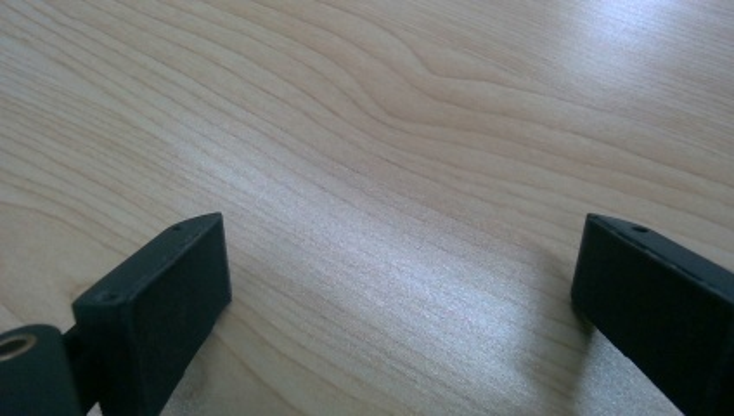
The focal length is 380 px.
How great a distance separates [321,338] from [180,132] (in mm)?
81

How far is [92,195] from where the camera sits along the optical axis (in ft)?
0.368

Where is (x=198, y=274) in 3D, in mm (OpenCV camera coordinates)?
(-32, 13, 72)

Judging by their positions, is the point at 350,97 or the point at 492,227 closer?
the point at 492,227

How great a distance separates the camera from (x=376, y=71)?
135mm

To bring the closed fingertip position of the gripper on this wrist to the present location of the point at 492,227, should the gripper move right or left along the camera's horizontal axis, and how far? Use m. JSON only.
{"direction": "right", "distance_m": 0.027}

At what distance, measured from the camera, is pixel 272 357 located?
9.1 cm

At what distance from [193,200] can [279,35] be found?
74mm

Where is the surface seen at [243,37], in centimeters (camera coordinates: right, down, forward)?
(-4.7, -6.5, 14.4)

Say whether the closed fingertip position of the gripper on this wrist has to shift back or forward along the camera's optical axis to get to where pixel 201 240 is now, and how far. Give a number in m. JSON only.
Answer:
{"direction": "back", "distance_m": 0.039}

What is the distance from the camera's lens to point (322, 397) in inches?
3.42

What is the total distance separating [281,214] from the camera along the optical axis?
0.358 feet

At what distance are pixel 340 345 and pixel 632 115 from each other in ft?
0.395

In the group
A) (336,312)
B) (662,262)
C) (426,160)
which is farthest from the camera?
(426,160)

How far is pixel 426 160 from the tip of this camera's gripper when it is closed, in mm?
24

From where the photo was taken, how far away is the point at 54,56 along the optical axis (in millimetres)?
140

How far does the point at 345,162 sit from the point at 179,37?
0.088 metres

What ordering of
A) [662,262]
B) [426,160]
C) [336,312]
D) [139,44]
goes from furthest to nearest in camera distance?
[139,44], [426,160], [336,312], [662,262]

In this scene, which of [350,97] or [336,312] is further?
[350,97]

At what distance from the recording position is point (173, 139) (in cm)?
12.2

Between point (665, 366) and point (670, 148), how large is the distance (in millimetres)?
85

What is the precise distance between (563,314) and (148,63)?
15.9 cm

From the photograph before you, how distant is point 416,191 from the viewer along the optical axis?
0.112 meters

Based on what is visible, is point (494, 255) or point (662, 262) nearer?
point (662, 262)

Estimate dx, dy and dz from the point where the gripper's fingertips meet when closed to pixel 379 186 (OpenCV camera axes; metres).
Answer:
(-0.005, -0.013, 0.001)

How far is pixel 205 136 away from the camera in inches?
4.81

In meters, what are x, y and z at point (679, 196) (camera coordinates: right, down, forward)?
(0.093, -0.003, 0.111)
